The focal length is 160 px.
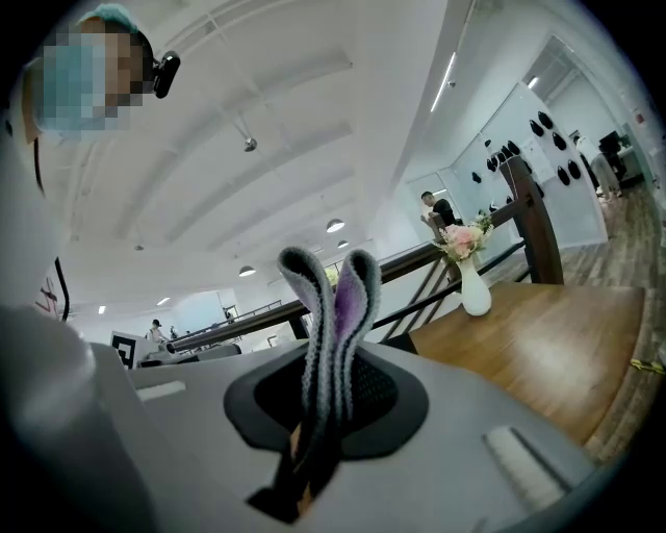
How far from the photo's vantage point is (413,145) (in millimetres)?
1862

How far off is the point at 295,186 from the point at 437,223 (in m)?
3.871

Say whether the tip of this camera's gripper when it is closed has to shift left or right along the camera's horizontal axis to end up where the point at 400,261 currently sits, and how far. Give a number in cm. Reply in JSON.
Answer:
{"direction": "right", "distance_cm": 35.2}

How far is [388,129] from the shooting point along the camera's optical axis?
1.953m

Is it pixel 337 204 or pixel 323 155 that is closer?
pixel 323 155

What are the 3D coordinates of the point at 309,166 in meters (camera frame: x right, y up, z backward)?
(-0.571, 2.654, -3.842)

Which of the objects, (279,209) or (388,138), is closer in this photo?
(388,138)

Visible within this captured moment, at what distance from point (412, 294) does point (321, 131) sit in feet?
12.619

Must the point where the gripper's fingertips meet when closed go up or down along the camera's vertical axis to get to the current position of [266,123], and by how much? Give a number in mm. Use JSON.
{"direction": "up", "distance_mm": 2795}

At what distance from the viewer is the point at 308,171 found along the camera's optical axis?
3985 mm

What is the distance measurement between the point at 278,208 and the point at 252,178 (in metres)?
1.426

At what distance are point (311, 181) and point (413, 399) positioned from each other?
197.91 inches

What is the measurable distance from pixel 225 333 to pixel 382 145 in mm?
3425

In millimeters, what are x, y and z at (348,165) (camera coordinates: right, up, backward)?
(507, 2916, -4175)

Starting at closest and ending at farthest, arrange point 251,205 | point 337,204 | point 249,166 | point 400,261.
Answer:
point 400,261 → point 249,166 → point 251,205 → point 337,204

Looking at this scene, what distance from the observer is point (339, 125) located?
2955 millimetres

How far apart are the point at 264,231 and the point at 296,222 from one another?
4.004 ft

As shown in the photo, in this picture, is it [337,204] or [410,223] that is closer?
[410,223]

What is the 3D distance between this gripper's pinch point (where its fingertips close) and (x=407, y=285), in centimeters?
231.6

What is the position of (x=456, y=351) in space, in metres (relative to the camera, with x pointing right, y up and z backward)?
(0.403, -0.279, -0.391)

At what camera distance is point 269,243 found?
618.4cm

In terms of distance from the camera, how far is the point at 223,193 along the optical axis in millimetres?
3537

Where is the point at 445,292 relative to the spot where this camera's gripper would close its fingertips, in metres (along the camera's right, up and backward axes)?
(0.641, -0.099, -0.646)

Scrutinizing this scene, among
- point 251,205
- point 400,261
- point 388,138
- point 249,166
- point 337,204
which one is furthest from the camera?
point 337,204

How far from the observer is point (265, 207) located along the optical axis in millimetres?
4648

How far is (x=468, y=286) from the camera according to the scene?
0.494 m

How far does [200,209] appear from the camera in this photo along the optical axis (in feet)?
11.823
